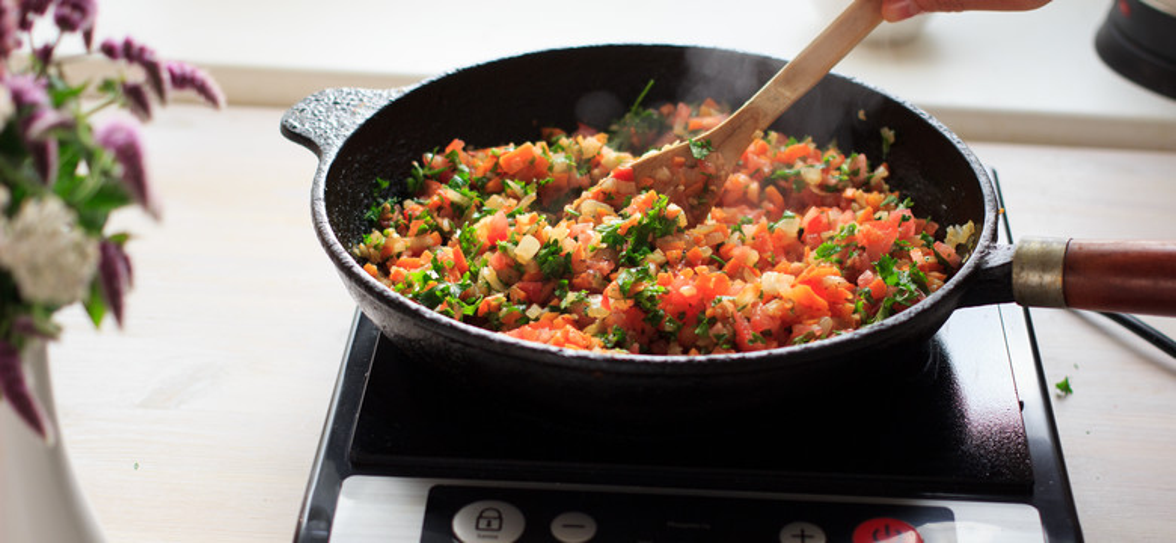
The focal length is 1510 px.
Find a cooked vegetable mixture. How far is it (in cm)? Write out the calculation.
Location: (647, 246)
Opposite edges: (353, 246), (964, 251)
Apparent size = √((964 - 353)² + (251 - 246)²) = 611 px
Physical size ≈ 29.3 cm
Depth = focal length · physical size / apparent size = 1510 · 29.3 / 611 = 72.4 cm
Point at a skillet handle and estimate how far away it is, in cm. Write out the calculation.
Location: (332, 116)
Opposite edges: (285, 136), (404, 89)
Apparent size = √((404 - 285)² + (136 - 89)²) = 128 px
Physical size ≈ 6.3 cm
Depth = focal length · physical size / apparent size = 1510 · 6.3 / 128 = 74.3 cm
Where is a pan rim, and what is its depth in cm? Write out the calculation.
Location: (626, 358)
Opposite edges: (330, 255), (970, 273)
Apparent size = √((970 - 330)² + (273 - 255)²) = 640 px
Physical size ≈ 25.1 cm
Depth = focal length · physical size / apparent size = 1510 · 25.1 / 640 = 59.2 cm
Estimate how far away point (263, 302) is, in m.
0.805
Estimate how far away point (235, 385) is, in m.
0.744
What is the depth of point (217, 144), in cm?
96.2
